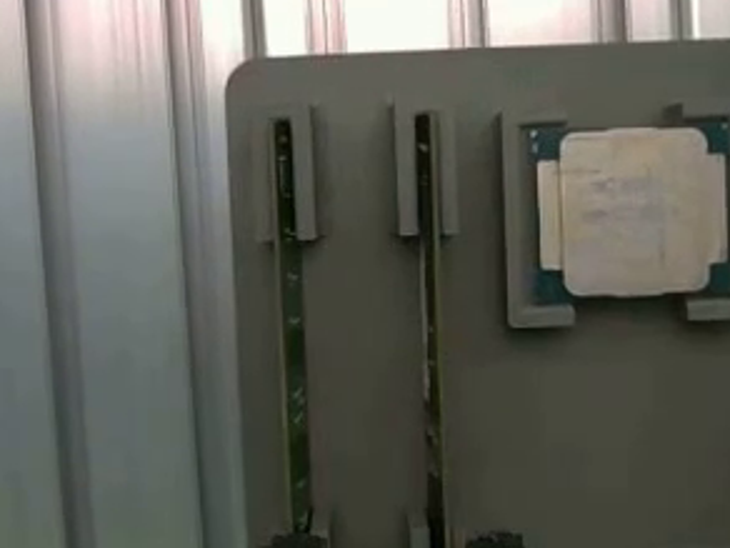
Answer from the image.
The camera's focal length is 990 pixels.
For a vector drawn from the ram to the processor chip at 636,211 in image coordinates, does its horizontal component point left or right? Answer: right
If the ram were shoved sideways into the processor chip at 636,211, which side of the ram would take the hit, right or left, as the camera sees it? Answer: right
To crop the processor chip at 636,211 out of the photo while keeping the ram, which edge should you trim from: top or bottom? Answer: top
